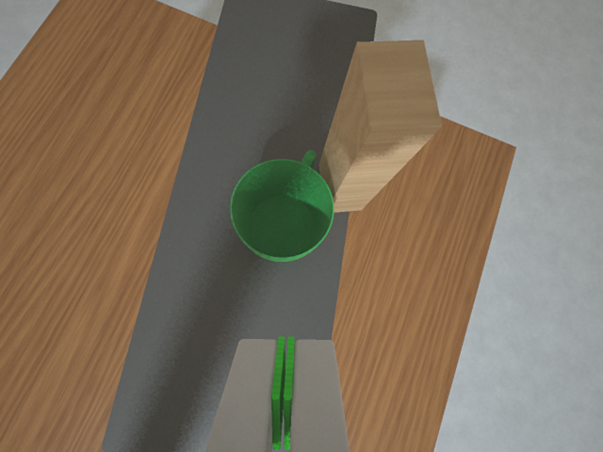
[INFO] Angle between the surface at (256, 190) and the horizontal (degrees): 83
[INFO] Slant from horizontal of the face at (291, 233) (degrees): 0
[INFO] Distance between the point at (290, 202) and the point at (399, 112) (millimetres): 201
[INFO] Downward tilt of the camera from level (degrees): 77
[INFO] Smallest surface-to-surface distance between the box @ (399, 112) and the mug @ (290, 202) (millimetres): 6
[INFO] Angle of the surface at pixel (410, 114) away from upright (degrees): 90
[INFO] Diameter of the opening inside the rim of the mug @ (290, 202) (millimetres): 91
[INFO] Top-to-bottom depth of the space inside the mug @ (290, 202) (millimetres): 82
